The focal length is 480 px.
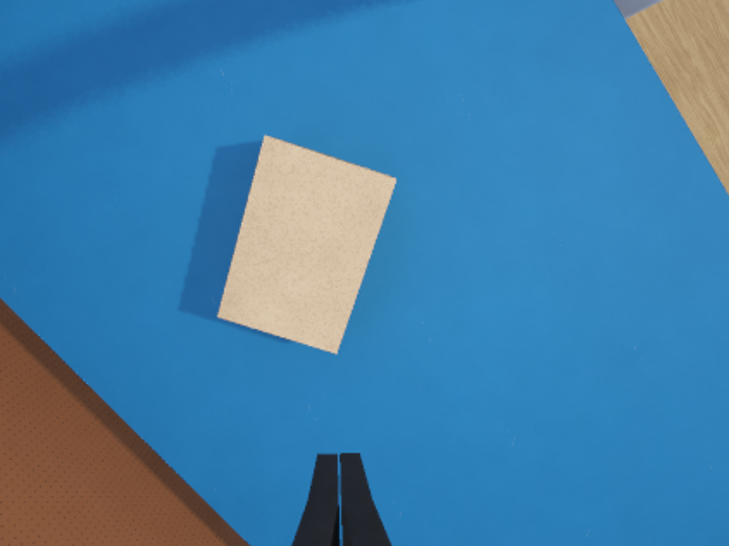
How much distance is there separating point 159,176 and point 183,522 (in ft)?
2.013

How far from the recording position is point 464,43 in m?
0.452

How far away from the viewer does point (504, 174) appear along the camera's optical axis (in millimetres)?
479

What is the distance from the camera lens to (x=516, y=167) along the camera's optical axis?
1.569 ft

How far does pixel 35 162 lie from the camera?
46.5cm

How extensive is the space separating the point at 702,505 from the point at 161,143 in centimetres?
71.5

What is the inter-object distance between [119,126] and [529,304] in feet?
1.461

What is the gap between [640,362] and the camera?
0.528 meters

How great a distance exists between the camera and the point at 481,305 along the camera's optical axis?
1.671ft

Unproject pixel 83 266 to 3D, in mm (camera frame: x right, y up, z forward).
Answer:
(-296, 7, 490)

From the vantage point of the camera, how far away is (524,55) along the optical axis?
456 mm

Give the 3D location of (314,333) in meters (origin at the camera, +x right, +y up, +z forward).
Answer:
(-0.048, -0.057, 0.443)

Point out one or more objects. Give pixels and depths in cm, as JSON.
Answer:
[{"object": "box", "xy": [304, 243], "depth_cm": 42.4}]

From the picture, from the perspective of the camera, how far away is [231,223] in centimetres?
48.4

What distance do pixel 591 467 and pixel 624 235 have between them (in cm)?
26.6
